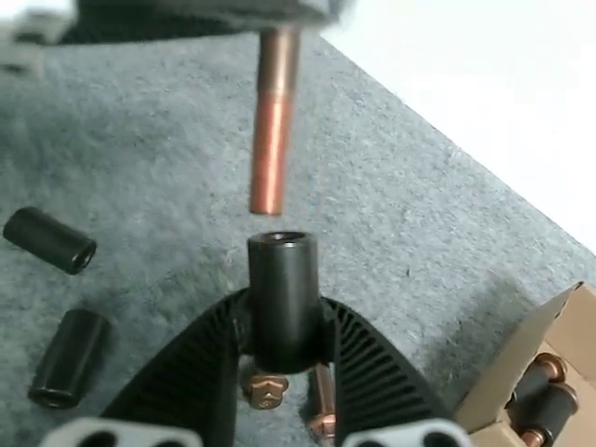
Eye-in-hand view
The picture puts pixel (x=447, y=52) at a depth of 422 mm.
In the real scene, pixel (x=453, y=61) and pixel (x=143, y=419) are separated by 436 mm, point to point.
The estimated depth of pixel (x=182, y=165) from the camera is 264 mm.
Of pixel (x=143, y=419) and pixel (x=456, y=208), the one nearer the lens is pixel (x=143, y=419).
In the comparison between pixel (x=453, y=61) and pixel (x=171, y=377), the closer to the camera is pixel (x=171, y=377).
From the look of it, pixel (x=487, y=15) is 390 mm from the camera.
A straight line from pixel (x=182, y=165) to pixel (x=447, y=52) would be 301 mm long.
